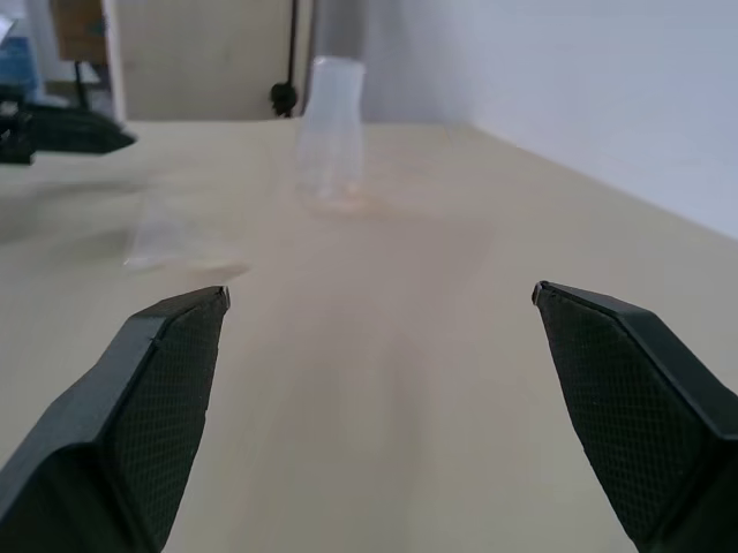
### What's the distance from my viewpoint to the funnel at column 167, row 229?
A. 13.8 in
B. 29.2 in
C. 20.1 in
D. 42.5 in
A

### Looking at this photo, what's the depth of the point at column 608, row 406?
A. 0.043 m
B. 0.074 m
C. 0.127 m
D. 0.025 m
B

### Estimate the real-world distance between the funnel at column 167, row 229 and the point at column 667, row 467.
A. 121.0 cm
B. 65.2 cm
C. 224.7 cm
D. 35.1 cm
D

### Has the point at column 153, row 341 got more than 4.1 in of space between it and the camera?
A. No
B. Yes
A

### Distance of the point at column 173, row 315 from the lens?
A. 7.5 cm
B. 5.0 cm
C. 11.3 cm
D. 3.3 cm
A

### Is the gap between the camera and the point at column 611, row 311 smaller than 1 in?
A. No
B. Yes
A

